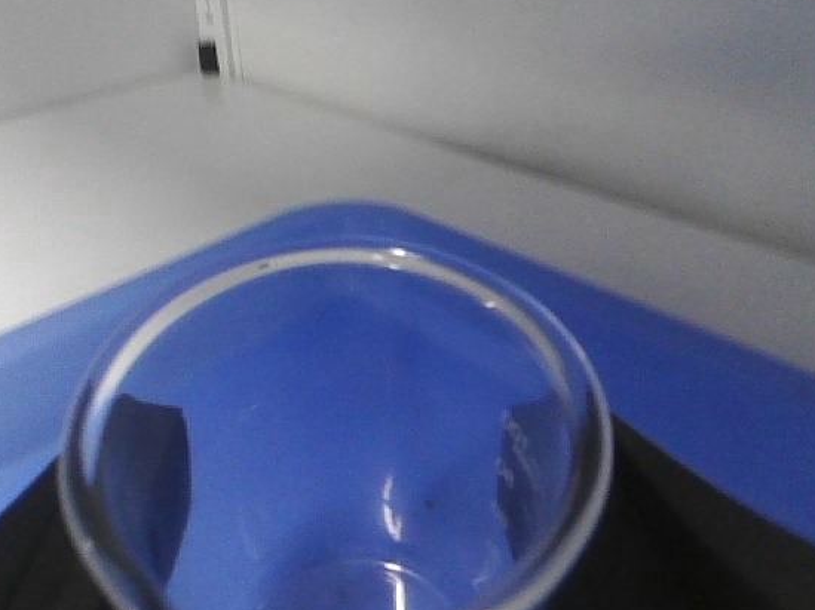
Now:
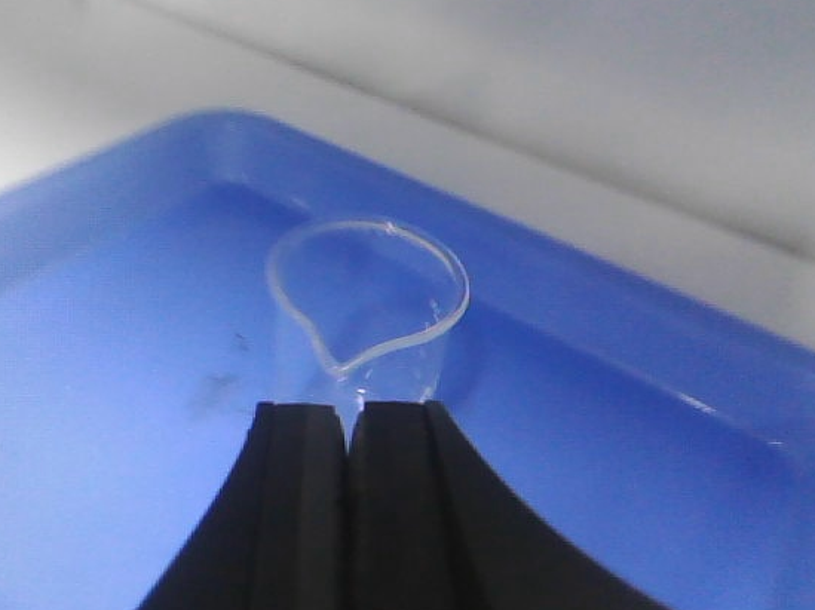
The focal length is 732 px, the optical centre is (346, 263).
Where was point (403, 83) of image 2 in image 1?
[581, 160]
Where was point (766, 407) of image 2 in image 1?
out of view
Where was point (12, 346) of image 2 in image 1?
hidden
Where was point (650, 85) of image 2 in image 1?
out of view
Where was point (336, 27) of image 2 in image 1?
[492, 96]
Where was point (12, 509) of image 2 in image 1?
out of view
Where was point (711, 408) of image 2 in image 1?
out of view
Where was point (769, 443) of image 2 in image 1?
out of view
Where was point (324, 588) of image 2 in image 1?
on the gripper
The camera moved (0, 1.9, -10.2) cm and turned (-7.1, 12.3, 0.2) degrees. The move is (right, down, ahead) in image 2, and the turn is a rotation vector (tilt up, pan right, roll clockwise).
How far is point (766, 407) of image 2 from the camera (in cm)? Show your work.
In image 1: out of view, so can't triangulate
Depth ~ 28.0 cm
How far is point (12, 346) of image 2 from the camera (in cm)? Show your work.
In image 1: hidden, so can't triangulate
Depth ~ 29.3 cm
